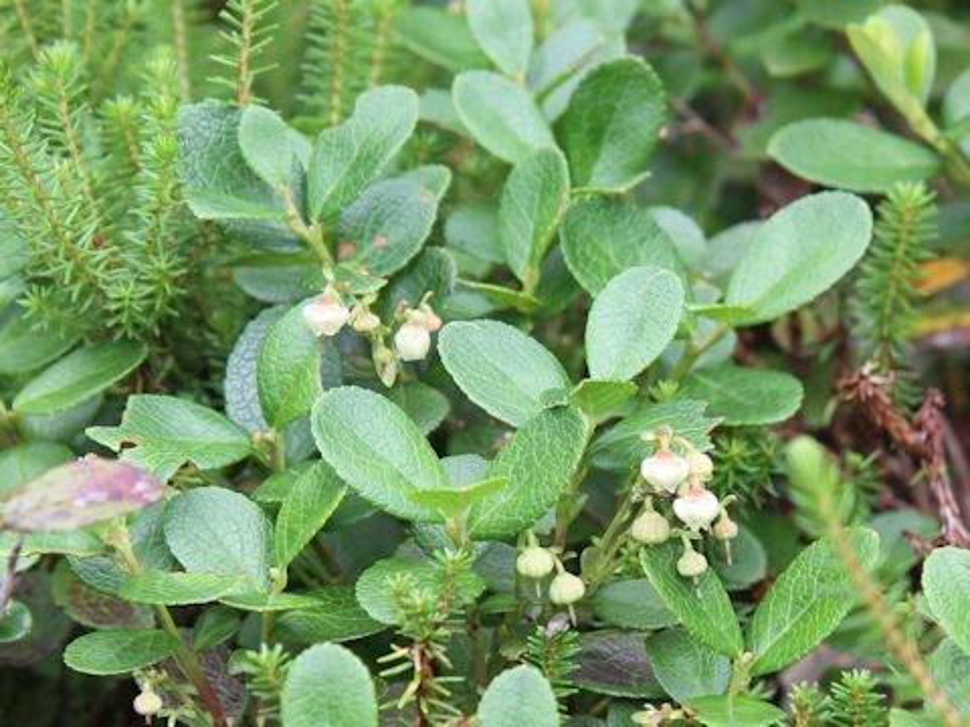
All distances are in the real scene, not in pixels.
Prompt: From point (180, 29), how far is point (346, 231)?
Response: 0.065m

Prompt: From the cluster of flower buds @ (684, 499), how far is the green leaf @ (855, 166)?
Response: 0.084m

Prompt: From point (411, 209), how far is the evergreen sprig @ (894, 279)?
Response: 0.064m

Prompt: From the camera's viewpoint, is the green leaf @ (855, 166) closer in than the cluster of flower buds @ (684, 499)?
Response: no

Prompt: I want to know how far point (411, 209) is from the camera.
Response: 0.258m

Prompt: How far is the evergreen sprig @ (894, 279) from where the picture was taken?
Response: 0.275m

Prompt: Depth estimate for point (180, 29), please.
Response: 0.312m

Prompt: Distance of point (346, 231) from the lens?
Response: 0.262m

